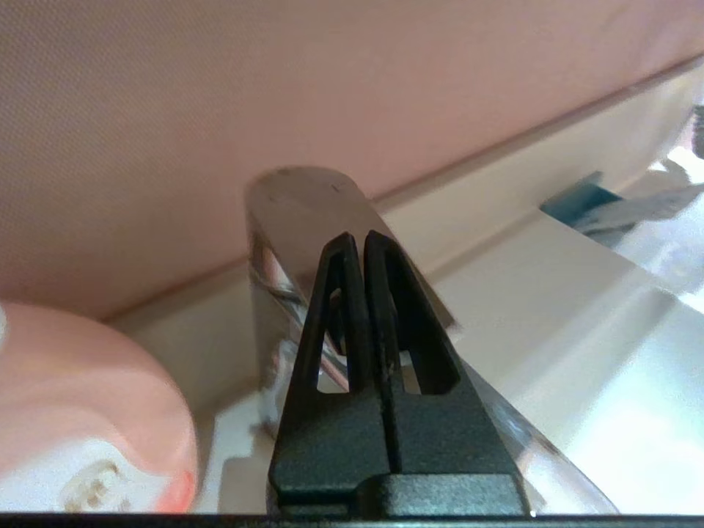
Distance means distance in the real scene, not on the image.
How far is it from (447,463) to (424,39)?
0.236m

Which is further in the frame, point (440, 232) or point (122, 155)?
point (440, 232)

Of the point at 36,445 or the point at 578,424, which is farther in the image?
the point at 578,424

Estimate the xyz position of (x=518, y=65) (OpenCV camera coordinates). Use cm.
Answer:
(11.0, -13.2, 32.3)

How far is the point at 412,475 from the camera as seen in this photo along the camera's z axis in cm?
7.0

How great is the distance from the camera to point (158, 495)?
20.4 cm

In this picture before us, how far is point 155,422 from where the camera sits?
0.188 m

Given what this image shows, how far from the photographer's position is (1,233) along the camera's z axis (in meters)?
0.166

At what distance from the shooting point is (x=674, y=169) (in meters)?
0.603

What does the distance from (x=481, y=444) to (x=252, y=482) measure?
221 mm

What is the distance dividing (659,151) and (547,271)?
1.061ft

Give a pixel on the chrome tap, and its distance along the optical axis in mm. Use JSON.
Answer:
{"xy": [302, 213], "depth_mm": 161}

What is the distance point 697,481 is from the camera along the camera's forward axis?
13.70 inches

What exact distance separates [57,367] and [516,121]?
337 mm

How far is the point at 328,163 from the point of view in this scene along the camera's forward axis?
25.9cm

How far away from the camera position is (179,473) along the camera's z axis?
21.7 centimetres

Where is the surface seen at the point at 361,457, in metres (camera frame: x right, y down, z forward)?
(0.001, 0.031, 0.074)

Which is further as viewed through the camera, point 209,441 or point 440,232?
point 440,232
